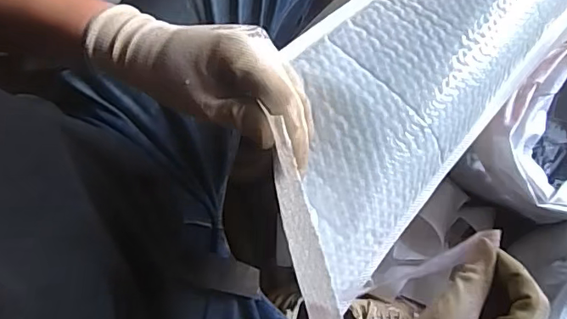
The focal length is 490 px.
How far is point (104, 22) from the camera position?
338 mm

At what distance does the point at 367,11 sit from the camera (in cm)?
39.8

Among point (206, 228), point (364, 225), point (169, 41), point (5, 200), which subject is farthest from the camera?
point (206, 228)

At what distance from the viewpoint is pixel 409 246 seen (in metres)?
0.73

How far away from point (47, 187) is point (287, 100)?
136mm

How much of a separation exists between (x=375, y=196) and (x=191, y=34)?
16.6 cm

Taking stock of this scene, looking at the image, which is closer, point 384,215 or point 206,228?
point 384,215

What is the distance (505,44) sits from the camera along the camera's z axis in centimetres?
38.9

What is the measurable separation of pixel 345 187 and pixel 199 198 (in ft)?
0.66

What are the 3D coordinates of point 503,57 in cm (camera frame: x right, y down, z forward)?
(18.6, -8.6, 39.0)

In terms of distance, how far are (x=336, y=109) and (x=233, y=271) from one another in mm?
211

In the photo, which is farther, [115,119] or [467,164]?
[467,164]

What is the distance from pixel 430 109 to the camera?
0.36 m

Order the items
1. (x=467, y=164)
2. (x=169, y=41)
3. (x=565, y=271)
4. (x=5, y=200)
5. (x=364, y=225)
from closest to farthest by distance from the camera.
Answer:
(x=5, y=200)
(x=169, y=41)
(x=364, y=225)
(x=565, y=271)
(x=467, y=164)

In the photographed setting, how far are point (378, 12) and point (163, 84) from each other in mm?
186

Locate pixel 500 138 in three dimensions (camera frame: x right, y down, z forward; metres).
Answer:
(0.288, -0.027, 0.619)

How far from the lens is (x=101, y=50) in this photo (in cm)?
33.7

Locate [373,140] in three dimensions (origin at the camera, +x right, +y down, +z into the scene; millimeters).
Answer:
(67, -14, 358)

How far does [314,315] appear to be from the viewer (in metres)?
0.34

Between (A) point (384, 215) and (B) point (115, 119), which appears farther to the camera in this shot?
(B) point (115, 119)

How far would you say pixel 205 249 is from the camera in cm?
47.7

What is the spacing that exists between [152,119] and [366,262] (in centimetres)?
27.1

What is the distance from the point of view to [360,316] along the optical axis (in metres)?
0.70
